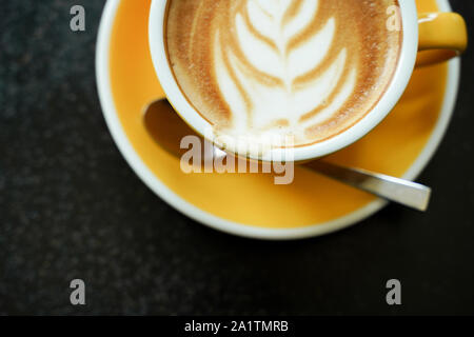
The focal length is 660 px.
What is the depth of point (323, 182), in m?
0.278
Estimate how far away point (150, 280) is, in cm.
31.3
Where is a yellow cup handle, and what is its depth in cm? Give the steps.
Location: (440, 37)
Opposite edges: (418, 64), (458, 15)
Size in pixels = √((458 − 418)² + (64 − 15)²) = 63 px
True size ≈ 2.4 cm
Distance = focal length × true size ÷ size in pixels = 660 × 2.4 ÷ 63 = 25.1 cm
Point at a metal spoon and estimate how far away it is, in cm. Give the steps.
Location: (352, 177)
Opposite edges: (143, 120), (428, 198)
Size in pixels = √((428 − 143)² + (198 − 120)²) = 295 px
True size ≈ 12.0 cm
Distance = focal length × true size ÷ size in pixels = 660 × 12.0 ÷ 295 = 26.8 cm
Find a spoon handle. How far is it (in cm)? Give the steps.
Location: (377, 184)
Opposite edges: (304, 164), (429, 200)
Size in pixels = √((429 − 304)² + (200 − 164)²) = 130 px
True size ≈ 5.2 cm
Distance = focal length × true size ÷ size in pixels = 660 × 5.2 ÷ 130 = 26.4 cm
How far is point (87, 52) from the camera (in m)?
0.313
